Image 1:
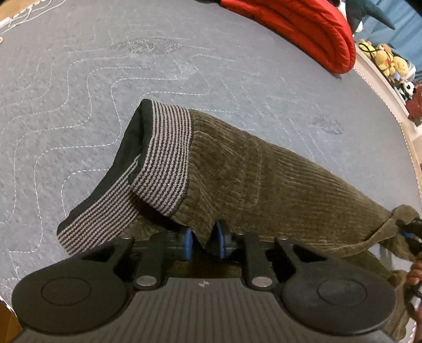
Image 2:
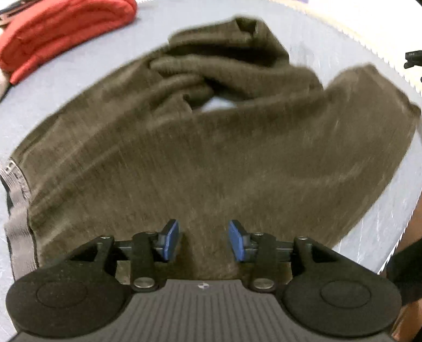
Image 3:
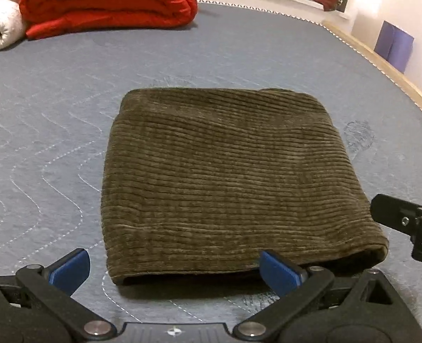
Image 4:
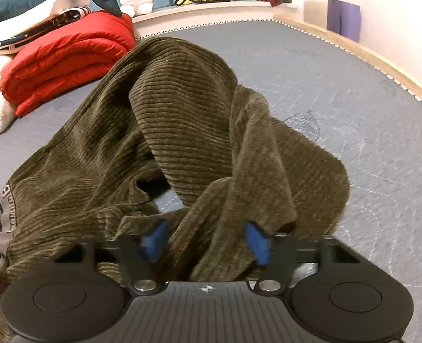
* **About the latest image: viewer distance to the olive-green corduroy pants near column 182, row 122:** 23cm
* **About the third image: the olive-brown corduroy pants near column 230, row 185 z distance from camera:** 25cm
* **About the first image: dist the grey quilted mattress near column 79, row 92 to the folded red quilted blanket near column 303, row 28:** 75cm
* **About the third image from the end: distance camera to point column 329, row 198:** 20cm
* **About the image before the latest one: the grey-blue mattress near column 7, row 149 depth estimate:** 33cm
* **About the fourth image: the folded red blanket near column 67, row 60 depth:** 54cm
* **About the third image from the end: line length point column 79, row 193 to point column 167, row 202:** 11cm
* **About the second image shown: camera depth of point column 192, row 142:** 23cm
